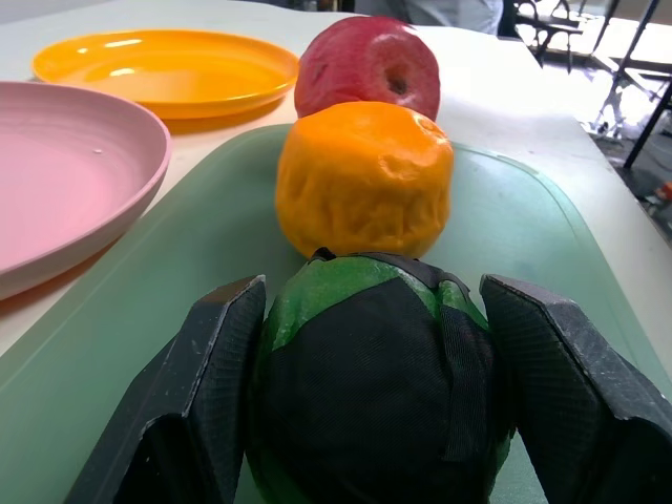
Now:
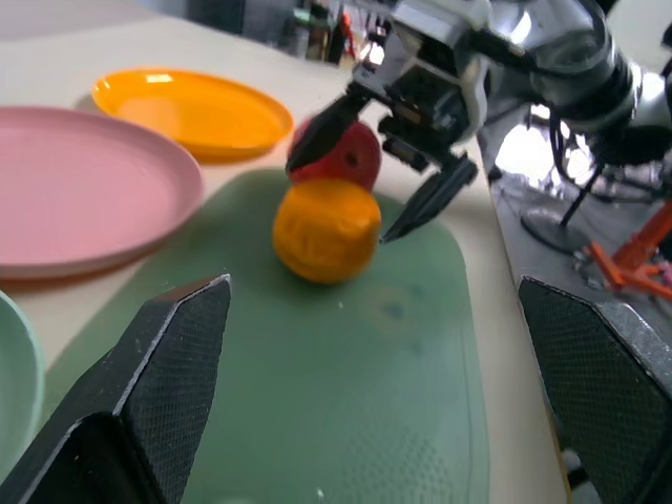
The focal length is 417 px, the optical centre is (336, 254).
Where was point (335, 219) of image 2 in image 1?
[375, 161]
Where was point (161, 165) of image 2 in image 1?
[120, 138]
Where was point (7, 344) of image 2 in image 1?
out of view
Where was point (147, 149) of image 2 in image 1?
[101, 121]
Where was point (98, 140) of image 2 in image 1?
[35, 119]
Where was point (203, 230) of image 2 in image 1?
[176, 218]
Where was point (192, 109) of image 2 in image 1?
[174, 74]
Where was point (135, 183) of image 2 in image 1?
[83, 166]
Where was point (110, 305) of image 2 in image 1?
[3, 365]
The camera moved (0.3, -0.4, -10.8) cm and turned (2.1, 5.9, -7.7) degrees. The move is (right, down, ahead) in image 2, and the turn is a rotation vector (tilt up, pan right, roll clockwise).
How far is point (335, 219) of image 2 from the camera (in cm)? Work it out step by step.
Match in image 1: (375, 161)
Lens distortion: small
Corrected for the turn = (375, 161) rotated by (-2.1, -5.9, 7.7) degrees = (343, 180)
Disparity in y = 180 - 219 = -39 px
Pixels from centre = 180 - 254 = -74 px
Depth = (focal length * move down - pixels from centre * move ahead) / disparity = (417 * (-0.4) - (-74) * (-10.8)) / (-39) = (-166.8 - 799.2) / (-39) = -966 / (-39) = 24.8 cm
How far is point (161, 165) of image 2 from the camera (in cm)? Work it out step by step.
Match in image 1: (120, 138)
Lens distortion: small
Corrected for the turn = (120, 138) rotated by (-2.1, -5.9, 7.7) degrees = (83, 116)
Disparity in x = 83 - 161 = -78 px
Pixels from centre = 83 - 336 = -253 px
Depth = (focal length * move right - pixels from centre * move ahead) / disparity = (417 * 0.3 - (-253) * (-10.8)) / (-78) = (125.1 - 2732.4) / (-78) = -2607.3 / (-78) = 33.4 cm
